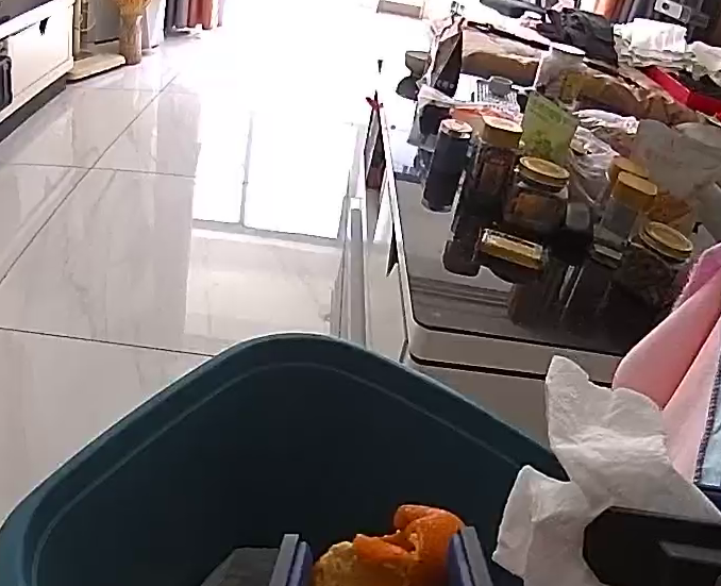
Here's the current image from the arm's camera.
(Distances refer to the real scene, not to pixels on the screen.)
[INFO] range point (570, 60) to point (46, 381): 150 cm
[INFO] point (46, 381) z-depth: 112 cm
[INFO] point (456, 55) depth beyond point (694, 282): 102 cm
